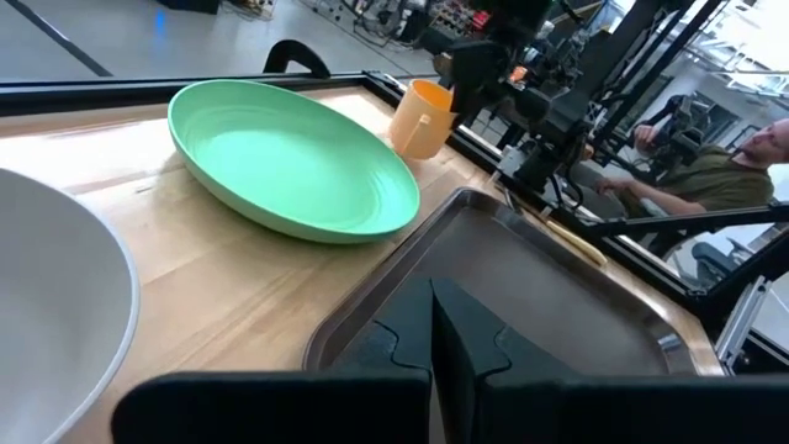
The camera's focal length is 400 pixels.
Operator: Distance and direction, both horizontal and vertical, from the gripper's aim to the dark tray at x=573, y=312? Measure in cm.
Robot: The move is 20.5 centimetres right and 21.1 centimetres down.
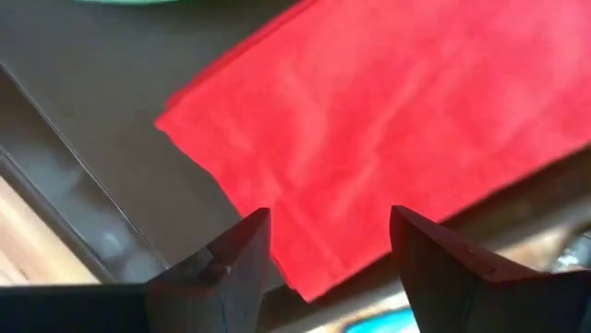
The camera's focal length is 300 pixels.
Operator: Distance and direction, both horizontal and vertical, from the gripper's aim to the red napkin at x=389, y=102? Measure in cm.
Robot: The move is 2.8 centimetres right and 3.6 centimetres up.
